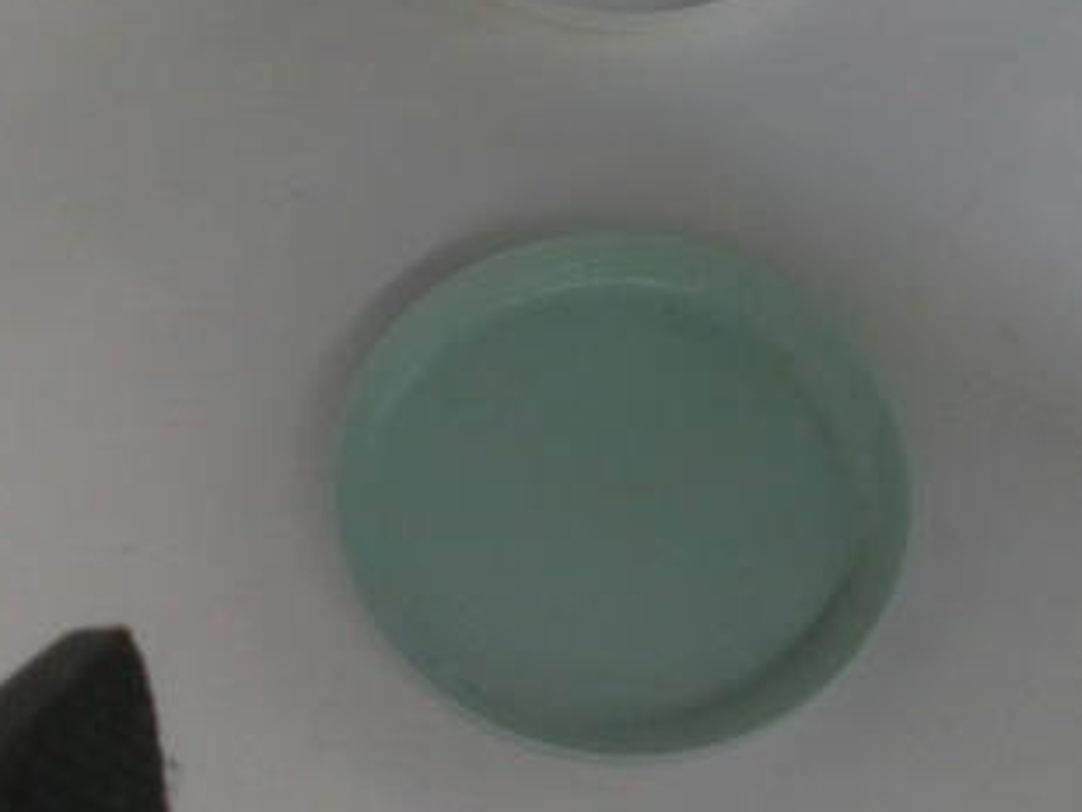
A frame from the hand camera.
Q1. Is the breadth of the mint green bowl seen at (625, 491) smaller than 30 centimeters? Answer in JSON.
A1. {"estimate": true}

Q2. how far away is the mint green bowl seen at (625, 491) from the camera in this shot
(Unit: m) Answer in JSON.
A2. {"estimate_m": 0.541}

